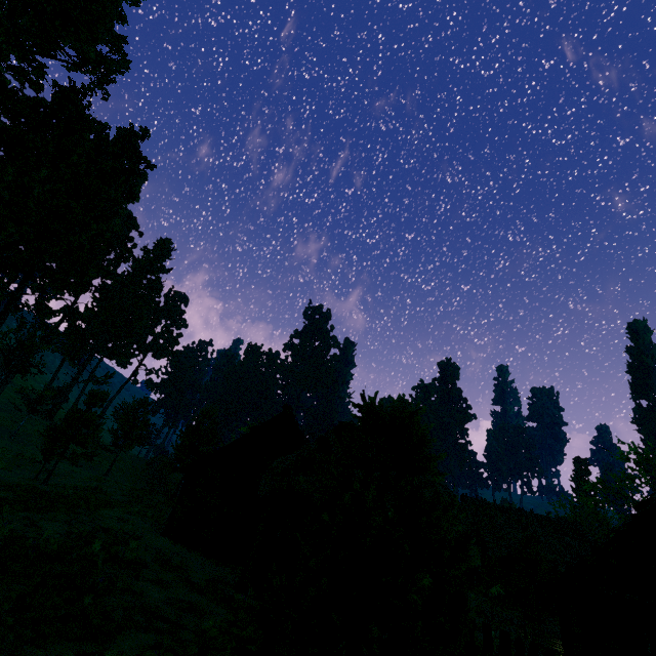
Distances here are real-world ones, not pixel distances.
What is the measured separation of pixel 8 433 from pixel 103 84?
32.8m

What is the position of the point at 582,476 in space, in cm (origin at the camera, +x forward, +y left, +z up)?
(6166, -4788, -2784)

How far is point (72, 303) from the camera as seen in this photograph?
44812 mm

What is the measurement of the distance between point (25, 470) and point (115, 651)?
2957 cm

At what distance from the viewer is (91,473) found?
33.2 m

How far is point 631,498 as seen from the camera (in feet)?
106

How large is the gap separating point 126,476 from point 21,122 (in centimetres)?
4019

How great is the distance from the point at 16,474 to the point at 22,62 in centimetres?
2720

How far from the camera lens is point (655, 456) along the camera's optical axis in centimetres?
3281

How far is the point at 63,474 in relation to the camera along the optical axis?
27.2 meters

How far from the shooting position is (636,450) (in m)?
32.1

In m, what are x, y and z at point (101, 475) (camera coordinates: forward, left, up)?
(34.88, 24.03, -15.64)

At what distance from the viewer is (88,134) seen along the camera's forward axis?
83.7 feet

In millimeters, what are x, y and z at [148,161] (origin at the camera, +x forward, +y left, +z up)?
(33531, 18390, 17028)

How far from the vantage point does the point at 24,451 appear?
29.3 metres

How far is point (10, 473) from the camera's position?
22.4 metres
